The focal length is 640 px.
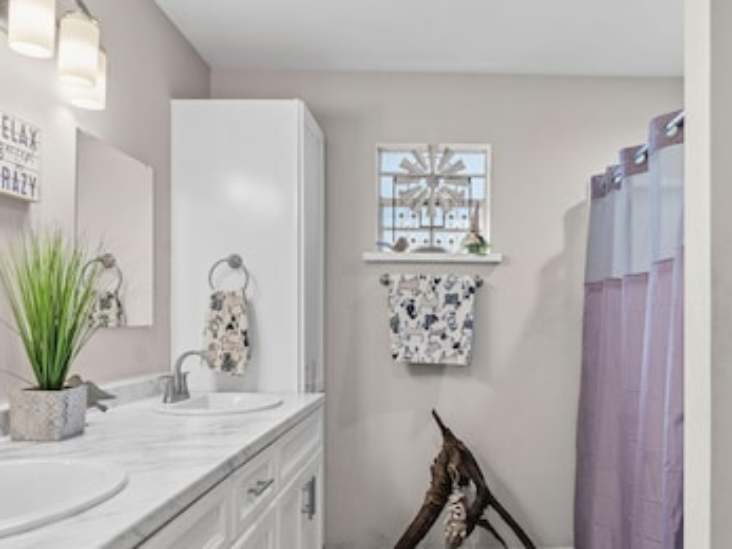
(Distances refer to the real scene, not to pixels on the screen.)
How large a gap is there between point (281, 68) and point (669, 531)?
2.68 m

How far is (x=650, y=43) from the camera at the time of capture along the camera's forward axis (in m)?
2.79

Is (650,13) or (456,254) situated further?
(456,254)

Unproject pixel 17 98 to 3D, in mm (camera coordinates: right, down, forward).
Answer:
(-915, -462, 1877)

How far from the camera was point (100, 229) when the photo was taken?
2269 millimetres

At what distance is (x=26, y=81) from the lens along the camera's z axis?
192 centimetres

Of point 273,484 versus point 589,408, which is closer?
point 273,484

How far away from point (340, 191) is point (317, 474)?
1392 mm

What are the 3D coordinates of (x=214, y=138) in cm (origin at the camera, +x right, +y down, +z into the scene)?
(-63, -57, 286)

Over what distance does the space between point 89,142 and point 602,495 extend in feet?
7.69

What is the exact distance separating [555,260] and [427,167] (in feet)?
2.60

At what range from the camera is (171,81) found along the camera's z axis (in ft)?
9.51

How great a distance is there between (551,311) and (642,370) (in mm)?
908

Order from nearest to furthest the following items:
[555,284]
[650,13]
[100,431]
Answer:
[100,431]
[650,13]
[555,284]

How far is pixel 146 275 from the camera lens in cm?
258

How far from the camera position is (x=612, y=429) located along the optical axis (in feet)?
8.16

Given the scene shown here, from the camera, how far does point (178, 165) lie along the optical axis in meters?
2.88

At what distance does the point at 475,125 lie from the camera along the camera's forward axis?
10.5ft

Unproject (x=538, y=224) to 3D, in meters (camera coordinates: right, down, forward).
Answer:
(0.87, -0.24, 3.11)

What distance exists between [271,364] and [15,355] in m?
1.08

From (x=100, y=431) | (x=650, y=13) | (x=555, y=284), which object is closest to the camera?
(x=100, y=431)

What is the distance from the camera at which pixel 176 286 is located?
2.83 meters

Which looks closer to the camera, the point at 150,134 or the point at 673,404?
the point at 673,404
